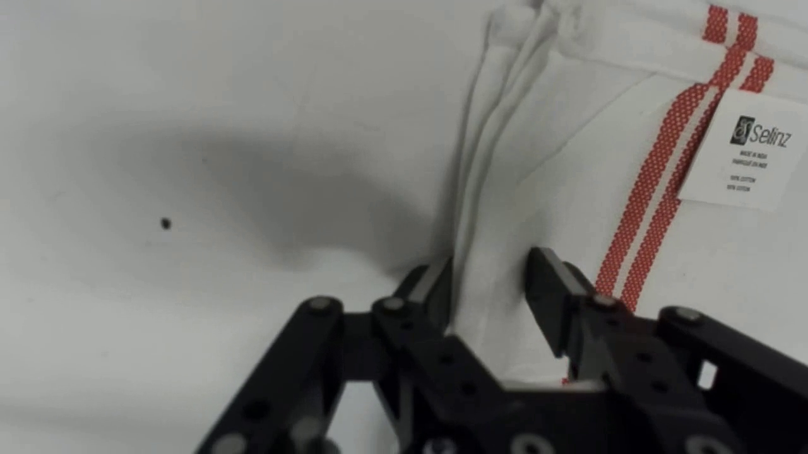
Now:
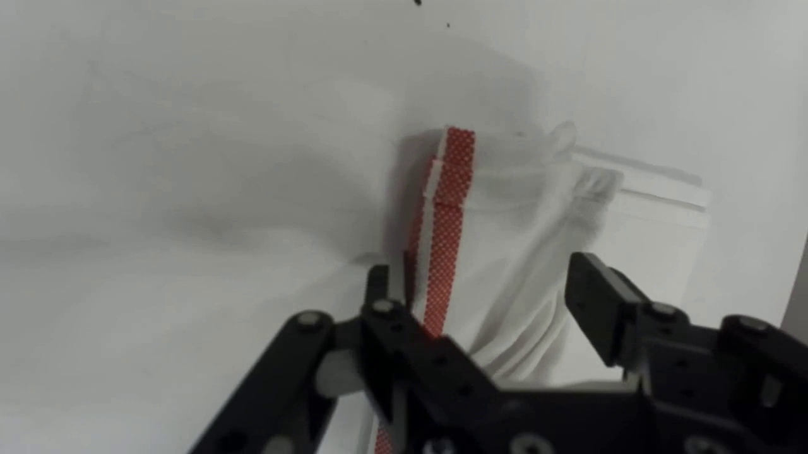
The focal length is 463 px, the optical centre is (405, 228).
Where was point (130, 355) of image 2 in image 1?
hidden
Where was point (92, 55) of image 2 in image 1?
[297, 94]
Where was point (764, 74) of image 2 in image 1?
out of view
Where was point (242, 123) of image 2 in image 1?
[413, 142]
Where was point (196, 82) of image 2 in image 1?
[376, 108]
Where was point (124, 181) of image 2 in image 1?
[316, 196]
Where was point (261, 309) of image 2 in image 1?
hidden
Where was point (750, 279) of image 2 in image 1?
out of view
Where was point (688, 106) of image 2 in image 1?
out of view
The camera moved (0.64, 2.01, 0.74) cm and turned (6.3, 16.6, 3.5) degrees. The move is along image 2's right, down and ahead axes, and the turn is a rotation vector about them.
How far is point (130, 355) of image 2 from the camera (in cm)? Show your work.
In image 1: hidden, so can't triangulate
Depth by eye ≈ 13.2 cm
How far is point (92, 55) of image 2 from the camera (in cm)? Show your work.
In image 1: (297, 94)
Lens distortion: small
Without the rotation = (297, 94) rotated by (-6.3, -16.6, -3.5) degrees = (138, 147)
Disparity in y = 147 - 55 = 92 px
Pixels from centre = 147 - 228 = -81 px
Depth = (focal length * move down - pixels from centre * move ahead) / disparity = (463 * 2.01 - (-81) * 0.74) / 92 = (930.63 - (-59.94)) / 92 = 990.57 / 92 = 10.8 cm
